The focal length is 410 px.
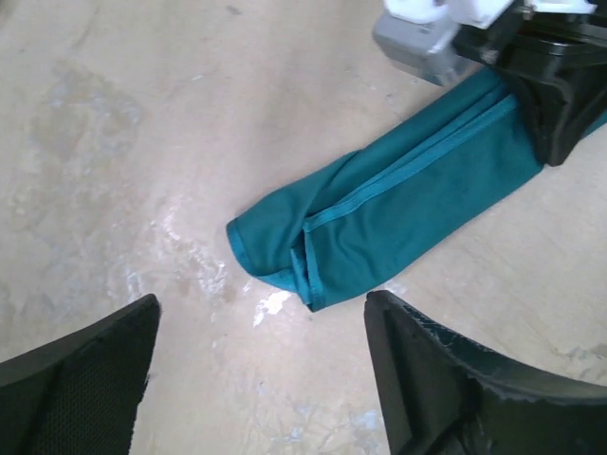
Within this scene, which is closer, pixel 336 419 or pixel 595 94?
pixel 595 94

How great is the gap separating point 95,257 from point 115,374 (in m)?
0.24

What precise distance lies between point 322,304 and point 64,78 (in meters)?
0.26

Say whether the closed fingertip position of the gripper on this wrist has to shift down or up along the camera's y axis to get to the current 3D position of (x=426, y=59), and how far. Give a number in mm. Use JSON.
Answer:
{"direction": "up", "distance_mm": 93}

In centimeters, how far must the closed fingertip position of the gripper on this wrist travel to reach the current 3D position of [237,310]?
18.1

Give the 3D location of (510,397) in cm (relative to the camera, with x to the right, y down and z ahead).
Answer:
(3.3, 2.7, 6.5)

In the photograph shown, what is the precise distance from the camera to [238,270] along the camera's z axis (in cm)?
31.5

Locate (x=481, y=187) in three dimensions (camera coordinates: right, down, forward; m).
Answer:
(0.122, -0.028, 0.284)

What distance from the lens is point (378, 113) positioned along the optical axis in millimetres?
291

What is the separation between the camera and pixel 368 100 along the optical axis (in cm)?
29.0

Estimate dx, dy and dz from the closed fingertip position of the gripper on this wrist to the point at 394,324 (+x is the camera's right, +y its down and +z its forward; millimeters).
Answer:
(42, 5, -16)

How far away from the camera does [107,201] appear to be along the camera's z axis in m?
0.31

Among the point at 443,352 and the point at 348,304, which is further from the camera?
the point at 348,304

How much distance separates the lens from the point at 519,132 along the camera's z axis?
27.5 cm

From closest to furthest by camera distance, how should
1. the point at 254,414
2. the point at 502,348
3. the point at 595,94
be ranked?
the point at 595,94
the point at 502,348
the point at 254,414

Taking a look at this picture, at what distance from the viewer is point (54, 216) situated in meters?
0.32

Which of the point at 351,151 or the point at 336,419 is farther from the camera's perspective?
the point at 336,419

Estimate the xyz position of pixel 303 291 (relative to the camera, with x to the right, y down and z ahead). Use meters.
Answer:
(-0.001, 0.047, 0.297)

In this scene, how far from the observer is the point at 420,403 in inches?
4.16

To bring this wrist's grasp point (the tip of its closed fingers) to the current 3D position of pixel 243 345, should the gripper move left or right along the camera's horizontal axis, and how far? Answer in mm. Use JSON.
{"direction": "left", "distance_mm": 36}

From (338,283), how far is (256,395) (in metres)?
0.12

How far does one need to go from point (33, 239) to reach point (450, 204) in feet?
1.07

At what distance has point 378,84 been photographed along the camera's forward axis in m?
0.29

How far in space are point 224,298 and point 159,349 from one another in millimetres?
72

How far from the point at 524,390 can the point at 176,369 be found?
1.018 feet

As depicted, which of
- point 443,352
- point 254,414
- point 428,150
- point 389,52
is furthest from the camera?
point 254,414

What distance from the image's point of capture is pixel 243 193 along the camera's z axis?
0.31 meters
